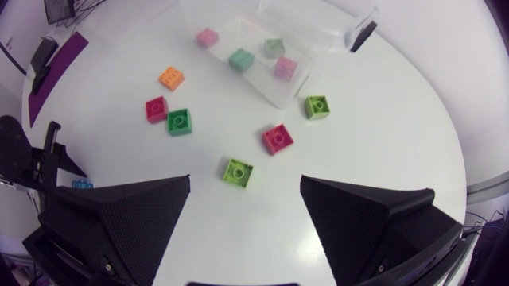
What's the depth to the container?
18.6 centimetres.
Taking depth into account, what's the distance between the container at (298, 79) and the lime brick at (238, 171)?
13.6 centimetres.
Quick check: width of the lime brick?
3.2 centimetres.
